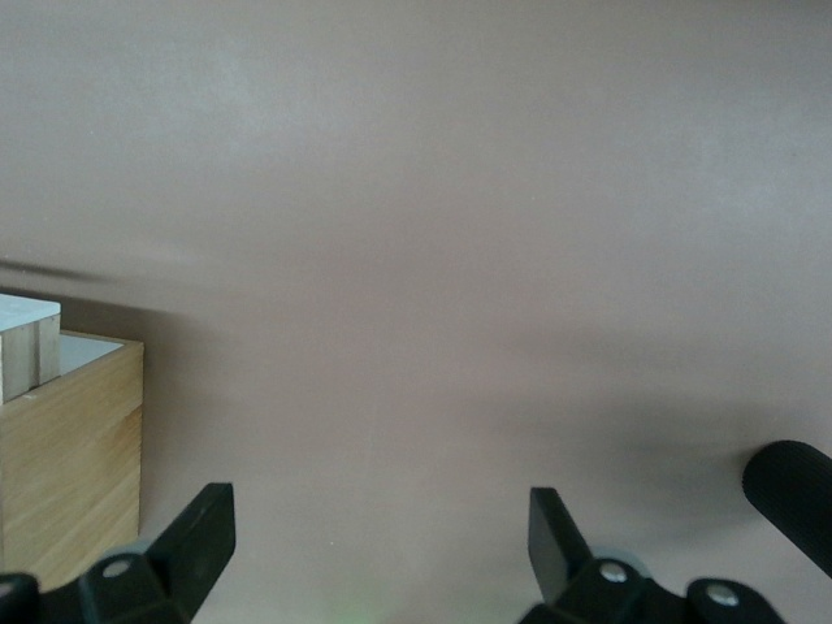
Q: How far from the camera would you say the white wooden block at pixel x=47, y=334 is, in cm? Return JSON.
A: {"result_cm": 42.1}
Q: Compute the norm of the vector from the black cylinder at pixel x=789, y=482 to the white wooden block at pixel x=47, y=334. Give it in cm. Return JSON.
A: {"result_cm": 72.0}
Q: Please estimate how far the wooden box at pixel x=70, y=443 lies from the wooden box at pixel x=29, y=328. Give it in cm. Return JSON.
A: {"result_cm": 12.3}
